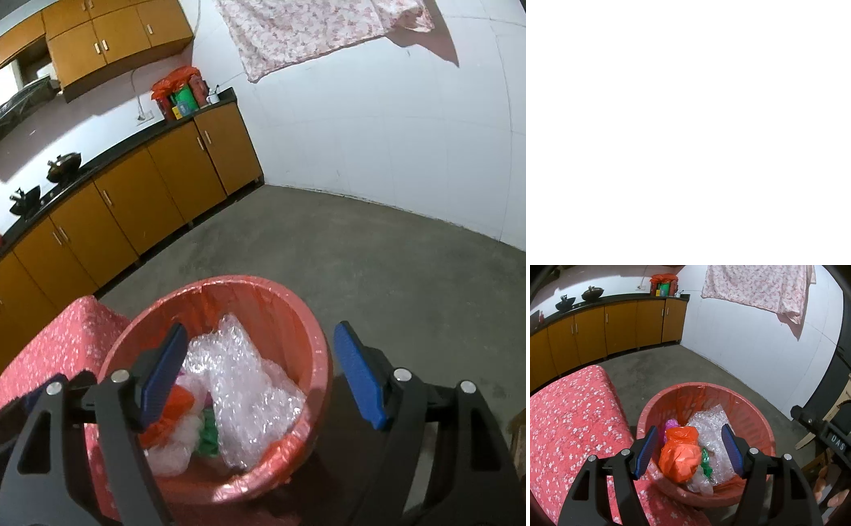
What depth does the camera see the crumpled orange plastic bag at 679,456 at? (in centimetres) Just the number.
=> 14.6
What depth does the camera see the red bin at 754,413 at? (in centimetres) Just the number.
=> 27.1
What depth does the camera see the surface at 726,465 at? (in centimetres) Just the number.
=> 21.1
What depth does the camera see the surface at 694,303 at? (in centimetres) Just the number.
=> 138.2
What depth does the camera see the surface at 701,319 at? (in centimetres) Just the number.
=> 142.0
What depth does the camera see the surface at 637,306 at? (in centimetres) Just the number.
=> 109.5
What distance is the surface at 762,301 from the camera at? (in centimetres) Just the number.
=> 76.9
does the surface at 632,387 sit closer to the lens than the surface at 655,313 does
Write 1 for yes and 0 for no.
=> 1
